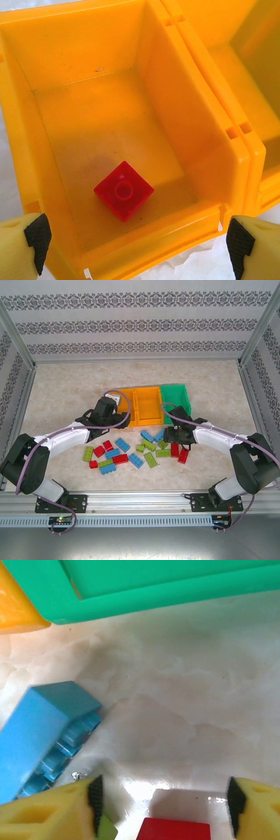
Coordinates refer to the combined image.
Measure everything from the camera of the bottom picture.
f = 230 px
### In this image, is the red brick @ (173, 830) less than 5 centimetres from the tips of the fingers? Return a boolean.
True

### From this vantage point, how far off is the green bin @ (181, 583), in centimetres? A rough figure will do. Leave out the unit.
7

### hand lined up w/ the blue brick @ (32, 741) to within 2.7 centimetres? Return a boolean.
False

